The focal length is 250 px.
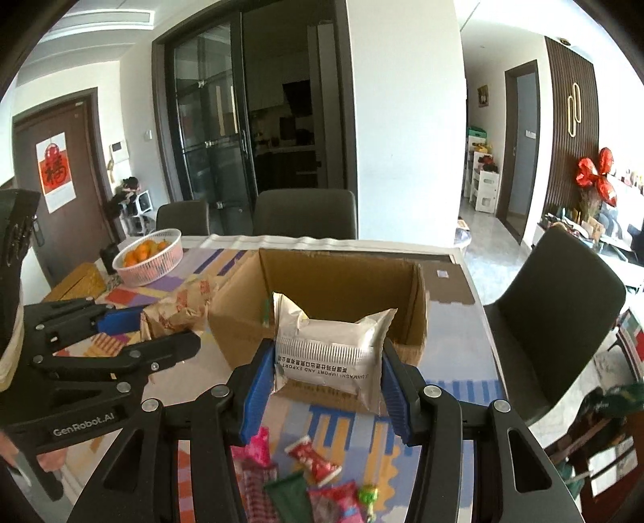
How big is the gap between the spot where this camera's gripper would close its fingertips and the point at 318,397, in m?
0.182

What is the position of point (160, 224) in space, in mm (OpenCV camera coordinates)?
(-730, -233, 908)

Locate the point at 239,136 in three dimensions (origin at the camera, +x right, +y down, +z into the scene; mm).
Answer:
(-573, -935, 1388)

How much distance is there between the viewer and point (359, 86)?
985 millimetres

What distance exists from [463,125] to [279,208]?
3.392 feet

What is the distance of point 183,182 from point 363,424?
2111 mm

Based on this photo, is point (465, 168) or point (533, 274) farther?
point (465, 168)

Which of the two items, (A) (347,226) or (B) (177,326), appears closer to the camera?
(B) (177,326)

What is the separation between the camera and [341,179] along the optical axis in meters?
1.463

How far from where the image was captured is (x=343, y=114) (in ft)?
3.654

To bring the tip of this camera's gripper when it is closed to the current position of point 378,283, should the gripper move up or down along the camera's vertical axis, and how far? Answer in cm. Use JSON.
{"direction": "up", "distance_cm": 2.8}

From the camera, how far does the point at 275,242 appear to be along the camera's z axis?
706 millimetres

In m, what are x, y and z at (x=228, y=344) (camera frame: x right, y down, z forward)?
(-0.111, 0.076, 0.260)

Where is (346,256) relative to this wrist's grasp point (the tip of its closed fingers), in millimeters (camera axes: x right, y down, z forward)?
(26, -63, 192)

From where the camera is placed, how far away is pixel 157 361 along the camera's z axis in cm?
9.9

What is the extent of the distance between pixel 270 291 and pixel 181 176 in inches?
74.14

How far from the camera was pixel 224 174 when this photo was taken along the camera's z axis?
1.623 metres

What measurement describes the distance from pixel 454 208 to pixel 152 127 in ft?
7.475

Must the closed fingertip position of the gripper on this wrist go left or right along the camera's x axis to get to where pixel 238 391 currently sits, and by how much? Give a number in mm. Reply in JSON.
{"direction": "left", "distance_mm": 30}

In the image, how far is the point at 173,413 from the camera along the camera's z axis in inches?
2.41

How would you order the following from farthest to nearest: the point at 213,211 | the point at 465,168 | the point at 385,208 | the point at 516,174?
the point at 465,168, the point at 516,174, the point at 213,211, the point at 385,208

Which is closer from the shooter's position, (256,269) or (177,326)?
(177,326)

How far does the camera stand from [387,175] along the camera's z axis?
123.2 centimetres

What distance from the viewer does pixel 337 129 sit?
1286mm

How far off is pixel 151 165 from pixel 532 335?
255.3 centimetres

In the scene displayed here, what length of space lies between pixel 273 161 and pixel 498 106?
335.4 centimetres

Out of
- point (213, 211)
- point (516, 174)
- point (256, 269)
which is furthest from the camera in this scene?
point (516, 174)
